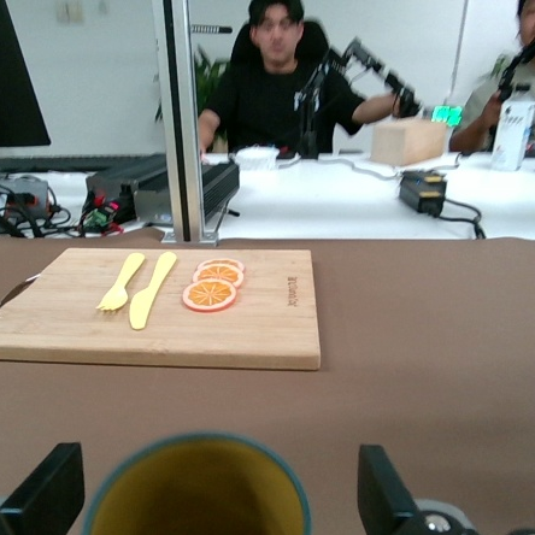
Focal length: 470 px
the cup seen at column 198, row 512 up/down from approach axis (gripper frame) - Down 4.2 centimetres.
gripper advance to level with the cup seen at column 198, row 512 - 4.5 centimetres.
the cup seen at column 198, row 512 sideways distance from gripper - Left 1.3 centimetres.
